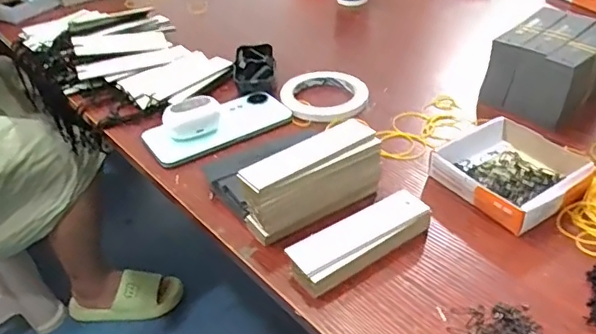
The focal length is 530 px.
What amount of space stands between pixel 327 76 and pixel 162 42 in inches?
10.16

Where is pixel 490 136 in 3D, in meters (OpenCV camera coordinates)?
(0.201, -0.032, 0.558)

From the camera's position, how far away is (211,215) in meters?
0.49

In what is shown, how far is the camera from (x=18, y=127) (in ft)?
3.16

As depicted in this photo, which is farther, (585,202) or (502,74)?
(502,74)

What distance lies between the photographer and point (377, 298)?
0.41m

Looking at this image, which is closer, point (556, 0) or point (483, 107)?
point (483, 107)

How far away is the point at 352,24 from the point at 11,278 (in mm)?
885

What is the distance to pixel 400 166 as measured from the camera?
562 millimetres

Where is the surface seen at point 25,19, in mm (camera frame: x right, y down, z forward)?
(-475, -258, 924)

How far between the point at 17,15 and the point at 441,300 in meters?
0.86

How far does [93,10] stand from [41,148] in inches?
10.58

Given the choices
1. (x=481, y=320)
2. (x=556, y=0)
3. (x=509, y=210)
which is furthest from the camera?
(x=556, y=0)

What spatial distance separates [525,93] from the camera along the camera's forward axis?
592 millimetres

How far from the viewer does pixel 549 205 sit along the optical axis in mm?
458

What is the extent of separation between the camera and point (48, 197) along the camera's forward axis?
1.01 metres

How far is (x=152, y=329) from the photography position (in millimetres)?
1311

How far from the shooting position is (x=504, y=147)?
0.55 meters

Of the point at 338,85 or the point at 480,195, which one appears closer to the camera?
the point at 480,195

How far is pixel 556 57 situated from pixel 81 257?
1.02 metres

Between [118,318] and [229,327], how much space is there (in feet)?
0.96

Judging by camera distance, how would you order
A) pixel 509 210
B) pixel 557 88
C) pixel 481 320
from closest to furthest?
pixel 481 320
pixel 509 210
pixel 557 88

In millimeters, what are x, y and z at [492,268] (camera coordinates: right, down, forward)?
(156, 82, 430)
